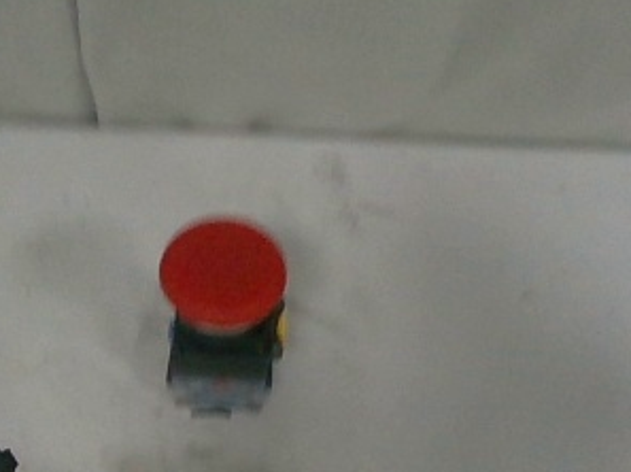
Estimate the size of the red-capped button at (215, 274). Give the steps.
Physical size ≈ 3.7 cm
Opposite edges: (160, 274), (285, 274)
Size in pixels = 285 - 160 = 125 px
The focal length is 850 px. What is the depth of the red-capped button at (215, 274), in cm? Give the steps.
Distance from the camera = focal length * physical size / size in pixels = 850 * 3.7 / 125 = 25.2 cm
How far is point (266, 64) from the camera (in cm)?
32.1
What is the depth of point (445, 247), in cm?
35.0
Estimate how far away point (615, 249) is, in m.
0.353
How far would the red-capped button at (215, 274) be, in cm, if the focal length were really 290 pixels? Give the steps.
Distance from the camera = focal length * physical size / size in pixels = 290 * 3.7 / 125 = 8.6 cm
